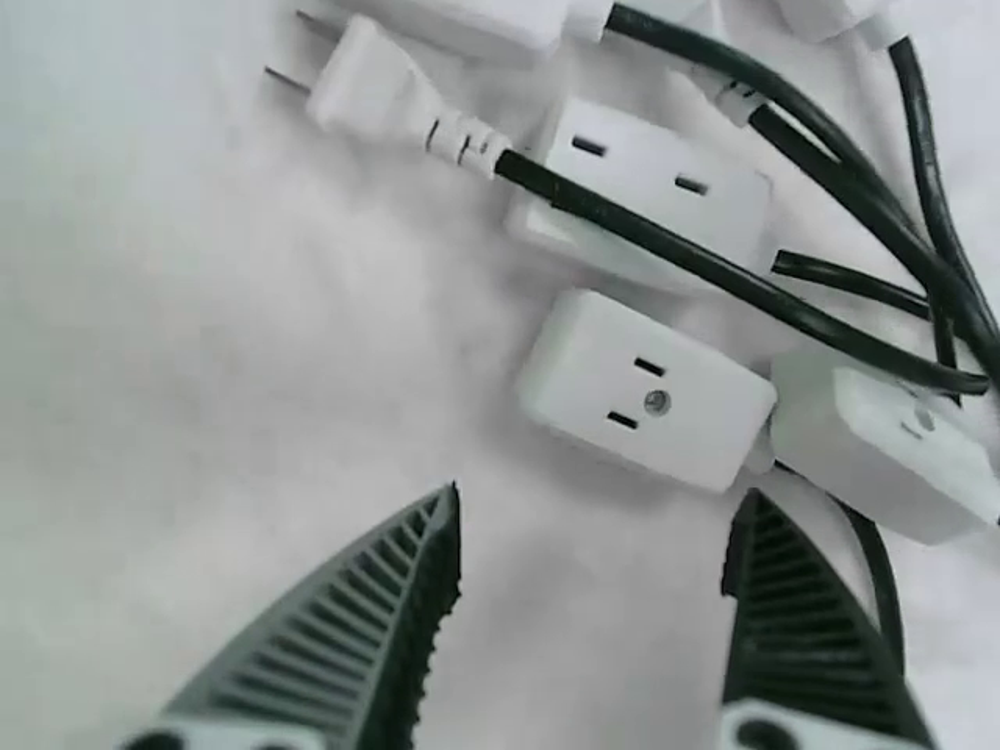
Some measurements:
How much jaw opening does the white socket at pixel 641,392 require, in inches?
approximately 1.1 inches
Looking at this photo, what's the depth of the bench at pixel 189,392, in inches?
approximately 6.2 inches
Okay, and how long is the white socket at pixel 641,392, in inches?
approximately 2.0 inches
